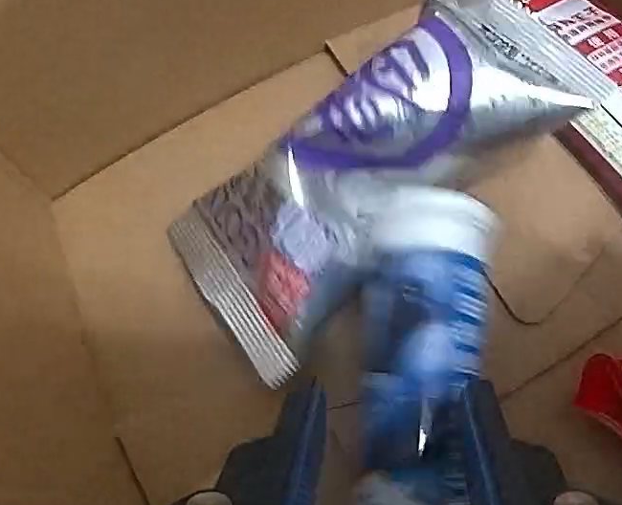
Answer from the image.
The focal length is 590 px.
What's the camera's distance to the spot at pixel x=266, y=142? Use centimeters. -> 19.8 cm
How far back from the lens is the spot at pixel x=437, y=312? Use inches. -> 4.1 in
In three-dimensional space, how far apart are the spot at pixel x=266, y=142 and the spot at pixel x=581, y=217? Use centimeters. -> 10.6 cm
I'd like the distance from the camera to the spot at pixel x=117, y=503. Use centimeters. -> 14.4 cm
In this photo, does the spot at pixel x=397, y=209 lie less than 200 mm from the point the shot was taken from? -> Yes
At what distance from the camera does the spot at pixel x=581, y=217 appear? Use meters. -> 0.167 m
